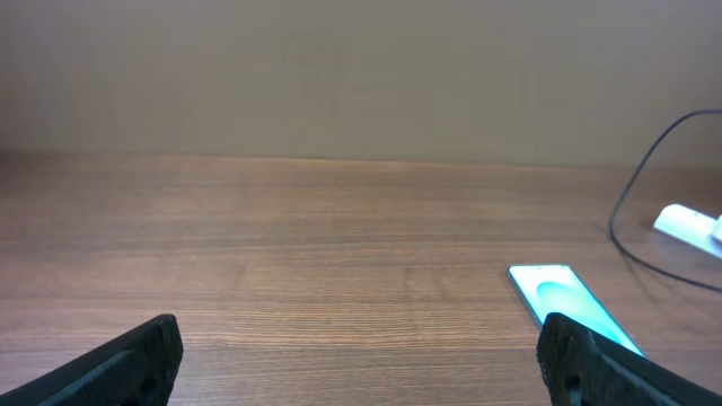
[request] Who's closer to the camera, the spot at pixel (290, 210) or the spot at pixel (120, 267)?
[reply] The spot at pixel (120, 267)
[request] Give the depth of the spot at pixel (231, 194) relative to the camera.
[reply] 50.9 centimetres
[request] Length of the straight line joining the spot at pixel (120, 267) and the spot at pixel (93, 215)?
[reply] 12.5 centimetres
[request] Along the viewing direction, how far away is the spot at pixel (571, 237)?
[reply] 46.0 centimetres
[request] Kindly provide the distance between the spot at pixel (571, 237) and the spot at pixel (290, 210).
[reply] 36.1 centimetres
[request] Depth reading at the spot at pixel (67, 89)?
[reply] 56.0 centimetres
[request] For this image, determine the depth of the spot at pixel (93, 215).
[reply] 44.6 centimetres
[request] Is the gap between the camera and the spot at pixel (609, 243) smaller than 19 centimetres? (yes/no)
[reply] No
